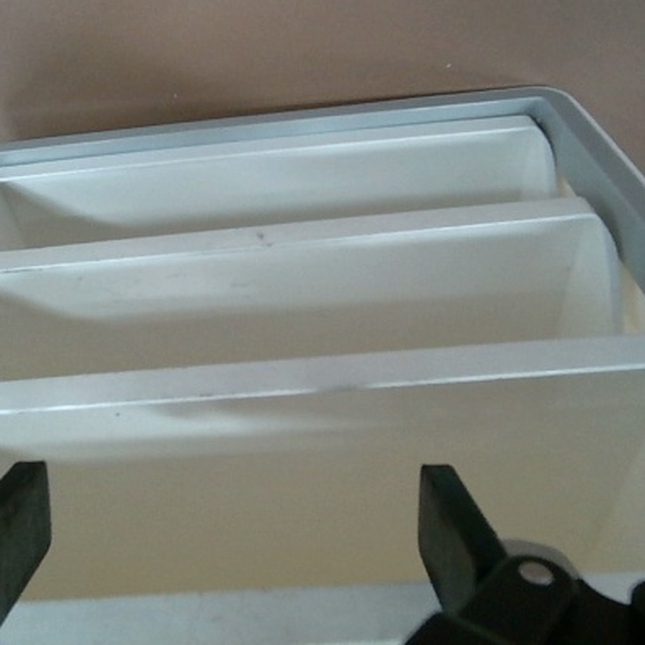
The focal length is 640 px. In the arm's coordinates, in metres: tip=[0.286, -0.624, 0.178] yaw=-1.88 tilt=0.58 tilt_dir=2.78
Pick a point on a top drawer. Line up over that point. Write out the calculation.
Top drawer: at (237, 616)
Spot straight below the gripper: (241, 415)
Offset right in the picture ≈ 0.003 m
Offset up in the picture ≈ 0.010 m, ignoring height (the point only appears below the landing spot because of the viewpoint)
Picture right, in the arm's axes = (cos(yaw), sin(yaw)) = (cos(-1.88), sin(-1.88)) = (-0.304, -0.953)
Picture up, in the arm's axes = (-sin(yaw), cos(yaw)) = (0.953, -0.304)
Move = offset right × picture right + offset up × picture up = 0.003 × (-0.304, -0.953) + 0.010 × (0.953, -0.304) = (0.009, -0.006) m
Goal = tip + move = (0.286, -0.624) + (0.009, -0.006) = (0.295, -0.630) m
Length of the move = √(0.009² + (-0.006)²) = 0.011 m
Lined up to begin with (within 0.02 m)? 0.011 < 0.02, so yes
